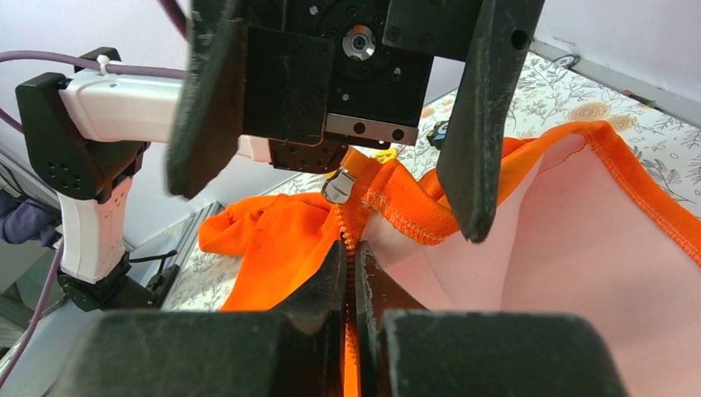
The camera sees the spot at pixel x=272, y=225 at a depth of 0.502 meters.
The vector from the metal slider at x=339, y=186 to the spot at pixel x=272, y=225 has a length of 0.389 meters.
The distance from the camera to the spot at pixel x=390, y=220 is 0.138 meters.
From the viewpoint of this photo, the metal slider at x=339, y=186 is 0.131 meters away.
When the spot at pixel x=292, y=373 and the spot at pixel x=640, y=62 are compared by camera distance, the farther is the spot at pixel x=640, y=62.
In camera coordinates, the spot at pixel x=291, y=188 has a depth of 0.671 meters.
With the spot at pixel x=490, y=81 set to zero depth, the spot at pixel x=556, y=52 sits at 0.437 meters.
